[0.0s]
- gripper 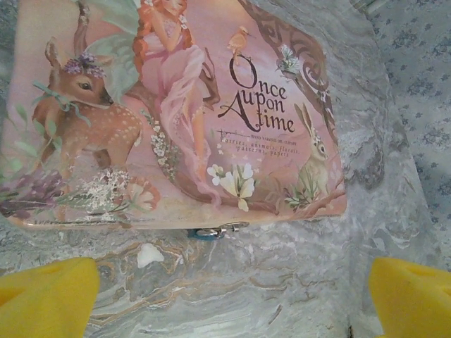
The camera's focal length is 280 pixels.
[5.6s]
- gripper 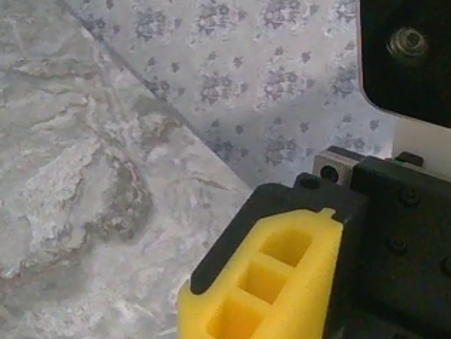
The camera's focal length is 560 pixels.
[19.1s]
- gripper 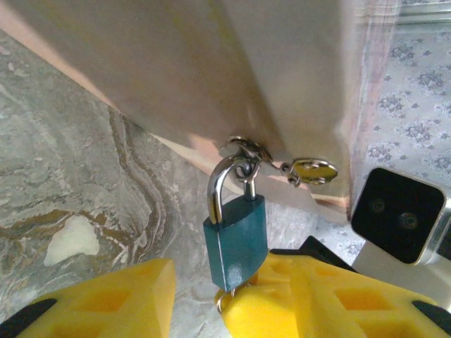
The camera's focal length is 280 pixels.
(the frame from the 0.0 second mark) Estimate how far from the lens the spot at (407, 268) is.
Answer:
The camera is 8.0 cm from the spot at (407, 268).
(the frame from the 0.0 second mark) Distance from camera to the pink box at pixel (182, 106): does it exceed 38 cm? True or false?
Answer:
false
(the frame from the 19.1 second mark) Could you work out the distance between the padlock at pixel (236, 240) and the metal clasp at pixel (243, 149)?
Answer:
Best guess: 3.1 cm.
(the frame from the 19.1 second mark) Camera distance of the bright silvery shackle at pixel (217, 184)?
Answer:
It's about 8.9 cm away.
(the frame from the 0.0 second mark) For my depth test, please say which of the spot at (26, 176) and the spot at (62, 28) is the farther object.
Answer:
The spot at (62, 28) is farther.
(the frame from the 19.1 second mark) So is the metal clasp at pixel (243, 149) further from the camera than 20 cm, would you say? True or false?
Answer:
false
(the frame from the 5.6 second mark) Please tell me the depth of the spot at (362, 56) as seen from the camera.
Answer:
Depth: 13.1 cm.
